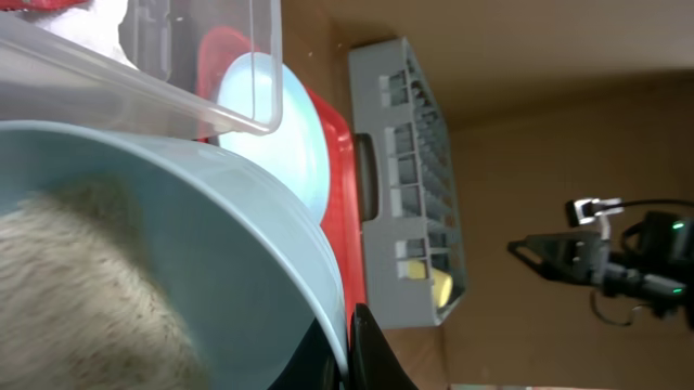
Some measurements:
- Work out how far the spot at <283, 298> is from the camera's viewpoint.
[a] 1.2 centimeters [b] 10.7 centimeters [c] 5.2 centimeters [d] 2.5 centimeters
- b
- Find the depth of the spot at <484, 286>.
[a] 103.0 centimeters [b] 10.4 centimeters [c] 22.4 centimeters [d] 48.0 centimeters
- a
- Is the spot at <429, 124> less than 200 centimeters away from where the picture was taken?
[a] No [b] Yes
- b
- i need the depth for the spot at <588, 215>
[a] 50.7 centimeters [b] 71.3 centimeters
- a
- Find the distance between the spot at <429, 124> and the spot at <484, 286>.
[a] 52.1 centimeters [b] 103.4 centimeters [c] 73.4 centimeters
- a
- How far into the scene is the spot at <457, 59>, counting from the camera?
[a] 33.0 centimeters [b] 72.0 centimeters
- b
